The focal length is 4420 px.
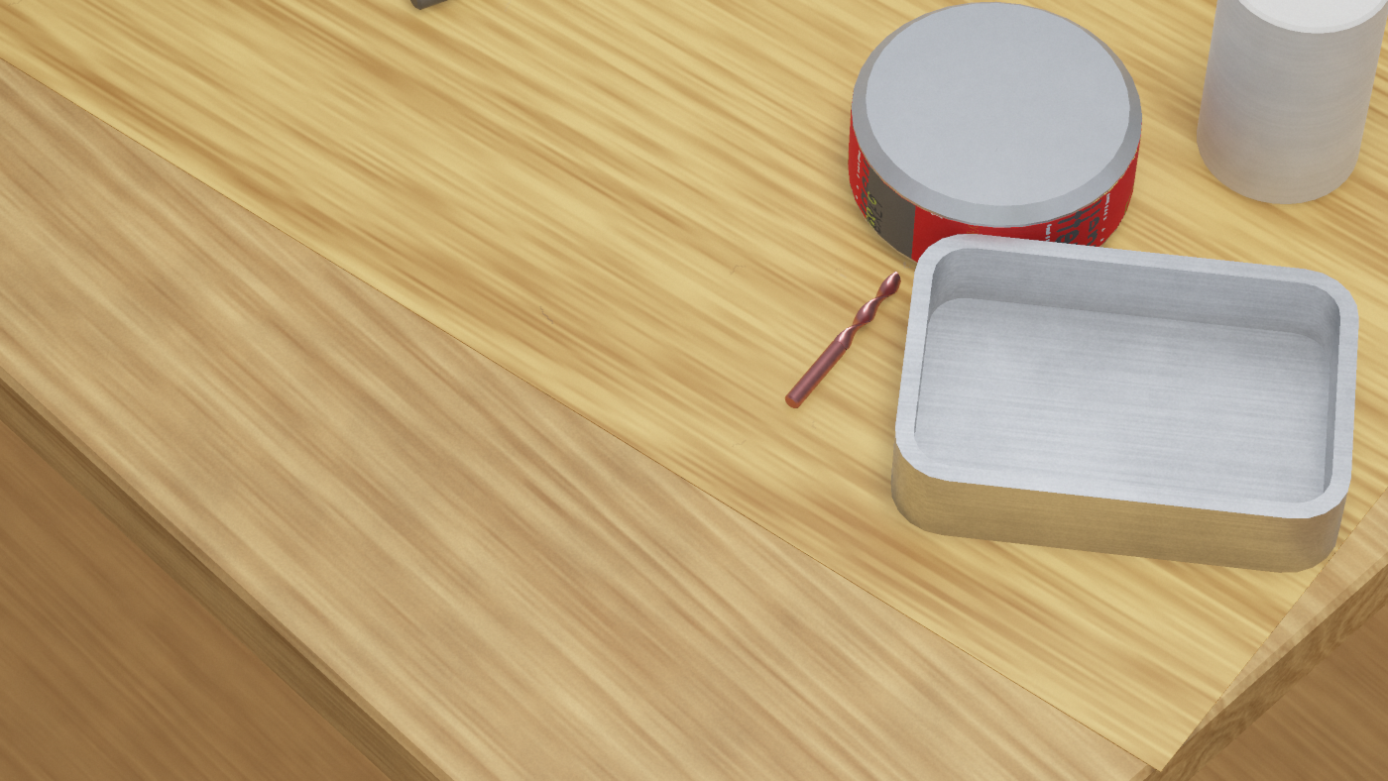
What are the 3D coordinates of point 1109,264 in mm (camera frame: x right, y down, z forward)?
(119, -36, 1264)

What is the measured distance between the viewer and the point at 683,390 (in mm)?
1268

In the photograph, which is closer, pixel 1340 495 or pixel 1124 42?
pixel 1340 495

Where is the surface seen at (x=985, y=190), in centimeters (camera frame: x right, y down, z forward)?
(8.4, -5.7, 126.8)

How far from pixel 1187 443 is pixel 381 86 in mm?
270

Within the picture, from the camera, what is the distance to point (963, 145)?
127.8 centimetres

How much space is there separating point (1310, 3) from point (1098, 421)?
5.23 inches

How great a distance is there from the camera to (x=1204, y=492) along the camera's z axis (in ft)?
4.09

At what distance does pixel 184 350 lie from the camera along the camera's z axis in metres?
1.28

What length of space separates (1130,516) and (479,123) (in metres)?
0.24

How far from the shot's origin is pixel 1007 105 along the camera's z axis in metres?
1.29

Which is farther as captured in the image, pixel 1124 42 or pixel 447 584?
pixel 1124 42

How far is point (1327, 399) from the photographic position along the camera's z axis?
1265 mm

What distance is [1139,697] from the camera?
1209mm

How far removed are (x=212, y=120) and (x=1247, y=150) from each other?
1.012ft

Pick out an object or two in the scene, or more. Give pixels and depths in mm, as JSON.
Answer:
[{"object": "tray", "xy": [1126, 402], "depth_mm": 1264}]

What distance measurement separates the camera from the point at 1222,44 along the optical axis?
127.5 centimetres
